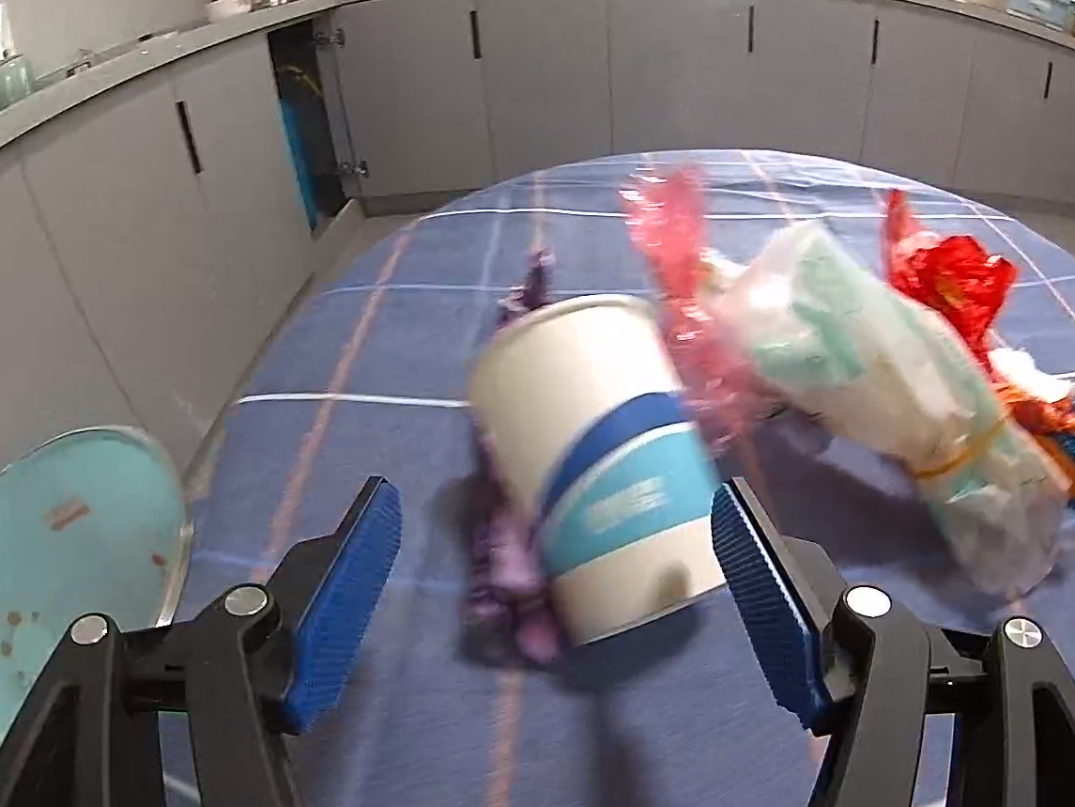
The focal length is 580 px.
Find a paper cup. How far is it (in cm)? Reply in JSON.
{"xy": [597, 447], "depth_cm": 14.5}
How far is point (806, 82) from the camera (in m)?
1.558
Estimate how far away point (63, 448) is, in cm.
25.9
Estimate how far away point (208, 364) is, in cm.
100.7
